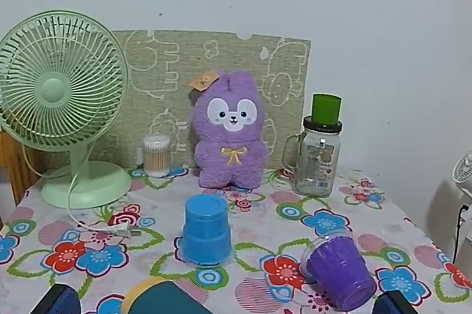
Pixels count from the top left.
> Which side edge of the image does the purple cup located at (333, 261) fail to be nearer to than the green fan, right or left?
left
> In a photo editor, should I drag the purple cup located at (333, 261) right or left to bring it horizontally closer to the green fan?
left
